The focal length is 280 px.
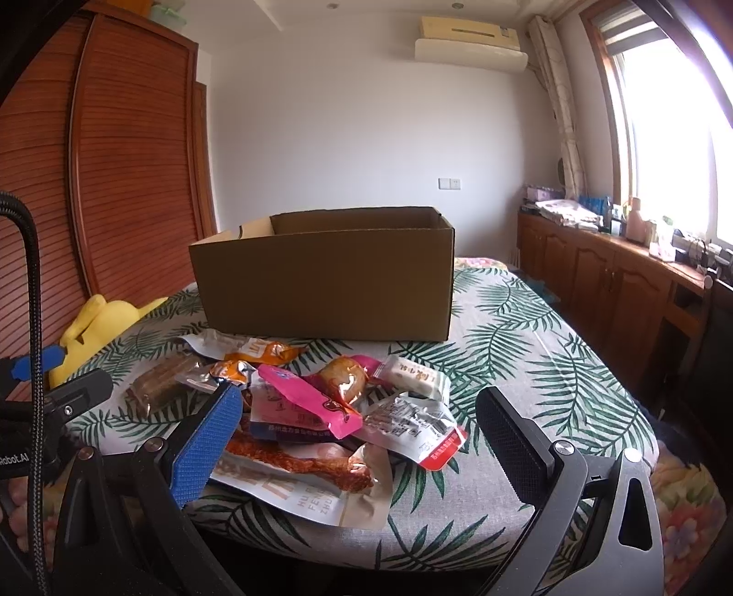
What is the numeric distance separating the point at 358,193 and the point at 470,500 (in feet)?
6.956

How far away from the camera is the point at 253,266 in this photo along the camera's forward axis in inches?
11.30

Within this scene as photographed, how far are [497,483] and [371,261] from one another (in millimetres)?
214

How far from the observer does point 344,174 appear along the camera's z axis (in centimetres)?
196.8

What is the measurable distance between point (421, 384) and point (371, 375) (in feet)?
0.138

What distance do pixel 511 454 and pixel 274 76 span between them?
2.551m

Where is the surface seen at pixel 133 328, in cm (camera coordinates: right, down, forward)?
(-38.8, 4.0, 36.9)

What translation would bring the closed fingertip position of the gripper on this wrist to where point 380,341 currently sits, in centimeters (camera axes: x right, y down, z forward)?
(2.2, 0.4, 17.8)

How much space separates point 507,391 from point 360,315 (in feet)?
0.538

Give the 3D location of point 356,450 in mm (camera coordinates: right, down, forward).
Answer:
(-2, 98, 172)

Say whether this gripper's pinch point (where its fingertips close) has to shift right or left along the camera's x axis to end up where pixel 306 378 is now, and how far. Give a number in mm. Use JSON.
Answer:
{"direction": "left", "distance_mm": 41}

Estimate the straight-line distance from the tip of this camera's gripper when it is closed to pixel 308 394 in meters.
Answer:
0.059

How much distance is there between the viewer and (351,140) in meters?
1.850

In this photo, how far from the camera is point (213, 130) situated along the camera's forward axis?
1844 mm

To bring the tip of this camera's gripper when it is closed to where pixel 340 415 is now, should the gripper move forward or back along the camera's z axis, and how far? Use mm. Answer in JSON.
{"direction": "forward", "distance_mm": 34}

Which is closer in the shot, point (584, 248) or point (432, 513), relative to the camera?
point (432, 513)

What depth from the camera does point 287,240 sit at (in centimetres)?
26.7

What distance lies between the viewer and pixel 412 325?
290 mm

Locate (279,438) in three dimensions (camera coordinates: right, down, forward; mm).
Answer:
(-52, 87, 165)

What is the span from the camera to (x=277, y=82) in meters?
1.661

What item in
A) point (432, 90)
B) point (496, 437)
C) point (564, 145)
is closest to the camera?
point (496, 437)

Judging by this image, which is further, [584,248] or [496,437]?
[584,248]

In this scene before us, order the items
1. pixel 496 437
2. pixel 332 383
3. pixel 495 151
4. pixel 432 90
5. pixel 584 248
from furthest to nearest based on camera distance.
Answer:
pixel 495 151
pixel 432 90
pixel 584 248
pixel 332 383
pixel 496 437

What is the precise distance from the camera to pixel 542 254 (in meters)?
1.632

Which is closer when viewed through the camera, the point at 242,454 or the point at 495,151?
the point at 242,454

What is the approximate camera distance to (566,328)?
0.285 metres

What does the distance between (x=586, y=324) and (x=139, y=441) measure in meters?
1.750
